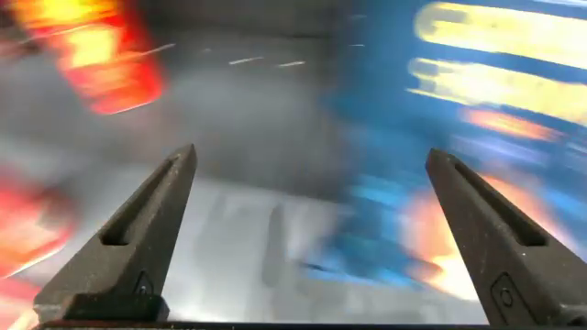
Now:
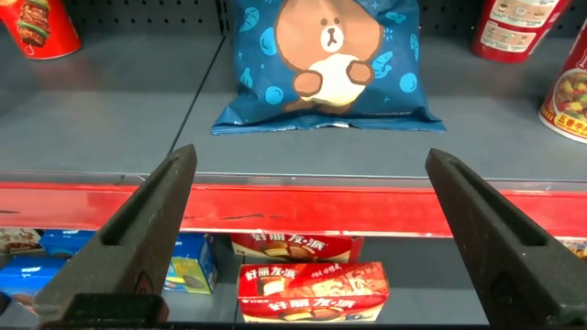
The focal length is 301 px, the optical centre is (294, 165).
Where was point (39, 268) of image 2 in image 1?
hidden
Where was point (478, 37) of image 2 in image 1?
out of view
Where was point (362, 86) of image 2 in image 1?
hidden
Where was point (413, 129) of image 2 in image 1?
hidden
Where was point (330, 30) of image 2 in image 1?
hidden
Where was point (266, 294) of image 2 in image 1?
out of view
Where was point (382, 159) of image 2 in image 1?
out of view
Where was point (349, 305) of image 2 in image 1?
out of view
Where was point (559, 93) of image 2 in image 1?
out of view
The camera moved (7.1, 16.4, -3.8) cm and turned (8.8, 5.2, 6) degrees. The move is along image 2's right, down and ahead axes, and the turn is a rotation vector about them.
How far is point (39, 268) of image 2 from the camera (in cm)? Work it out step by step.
Match in image 1: hidden, so can't triangulate
Depth by eye ≈ 47.7 cm
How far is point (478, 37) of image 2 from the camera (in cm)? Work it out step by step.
Match in image 1: out of view, so can't triangulate
Depth by eye ≈ 37.5 cm
